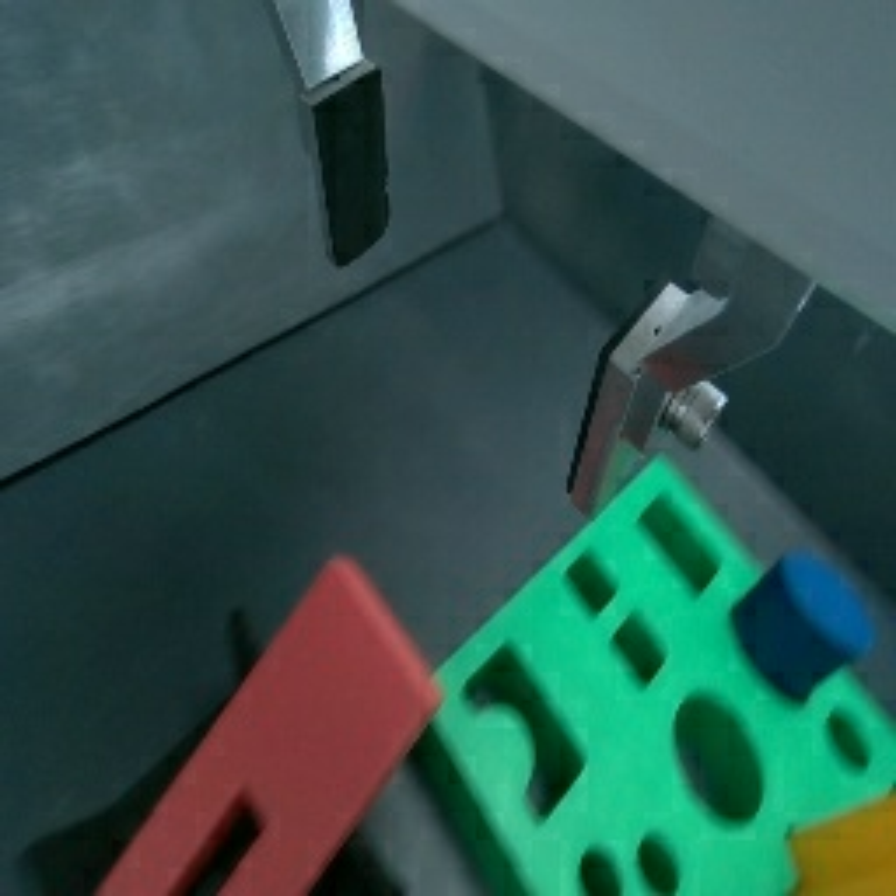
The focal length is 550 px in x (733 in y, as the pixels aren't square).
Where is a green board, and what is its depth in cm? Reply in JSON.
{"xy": [610, 729], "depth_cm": 29.0}
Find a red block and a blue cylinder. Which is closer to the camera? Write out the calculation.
Red block: pixel (341, 694), depth ~ 21.9 cm
Blue cylinder: pixel (803, 621), depth ~ 29.5 cm
Depths: 21.9 < 29.5
Answer: red block
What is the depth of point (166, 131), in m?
0.383
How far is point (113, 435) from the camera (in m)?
0.367
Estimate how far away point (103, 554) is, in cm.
32.7
